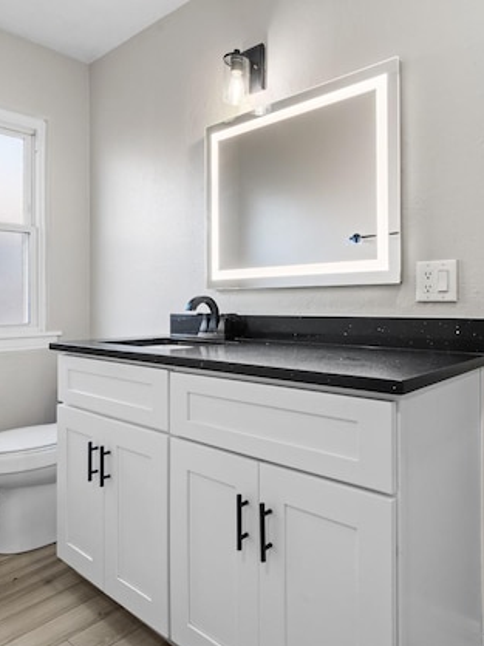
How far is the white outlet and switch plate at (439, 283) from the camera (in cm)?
145.3
